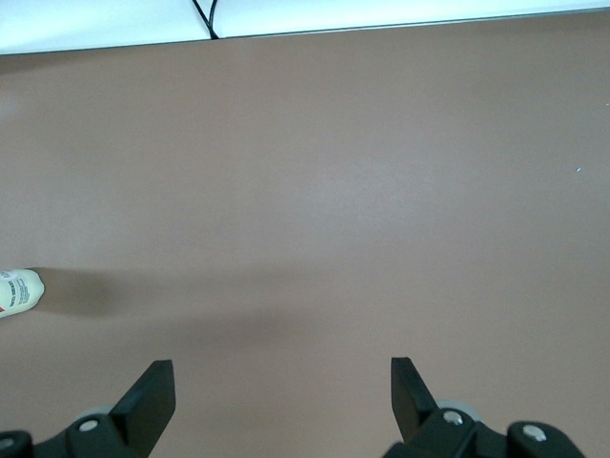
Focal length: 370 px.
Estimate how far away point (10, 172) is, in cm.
63.1
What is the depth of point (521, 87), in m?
0.614
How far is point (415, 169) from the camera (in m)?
0.619
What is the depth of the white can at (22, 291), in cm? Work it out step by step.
Physical size ≈ 6.5 cm
Edge pixels: (22, 269), (22, 311)
Size in pixels = 311 − 269 = 42 px
Distance from the camera = focal length × physical size ÷ size in pixels = 370 × 6.5 ÷ 42 = 57.3 cm
